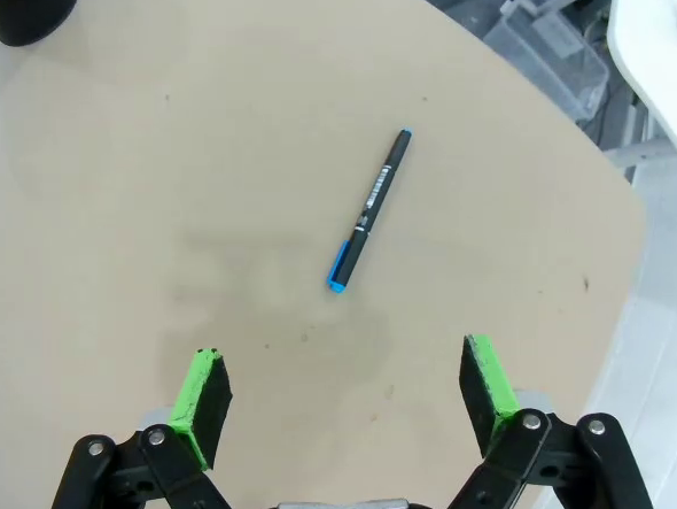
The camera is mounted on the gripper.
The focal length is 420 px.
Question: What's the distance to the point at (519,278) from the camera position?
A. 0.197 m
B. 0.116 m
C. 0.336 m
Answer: C. 0.336 m

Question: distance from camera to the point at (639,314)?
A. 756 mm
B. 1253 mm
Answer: B. 1253 mm

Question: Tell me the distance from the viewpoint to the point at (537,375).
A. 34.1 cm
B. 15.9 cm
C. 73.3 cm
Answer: A. 34.1 cm

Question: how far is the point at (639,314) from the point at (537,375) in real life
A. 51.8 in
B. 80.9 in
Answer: A. 51.8 in

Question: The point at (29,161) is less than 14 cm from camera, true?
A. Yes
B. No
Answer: B. No

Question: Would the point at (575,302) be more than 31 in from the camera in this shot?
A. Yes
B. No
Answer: B. No

